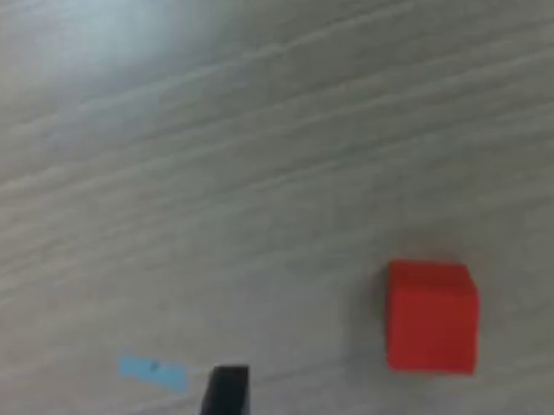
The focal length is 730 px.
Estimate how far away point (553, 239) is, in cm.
23.8
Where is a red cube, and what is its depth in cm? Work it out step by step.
Position in the image: (432, 327)
Opposite edges: (430, 370), (435, 261)
Apparent size = sqrt((435 - 430)^2 + (370 - 261)^2) = 109 px
Real size: about 3.5 cm
Depth = focal length * real size / apparent size = 730 * 3.5 / 109 = 23.4 cm
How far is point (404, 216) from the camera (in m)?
0.24
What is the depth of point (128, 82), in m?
0.24
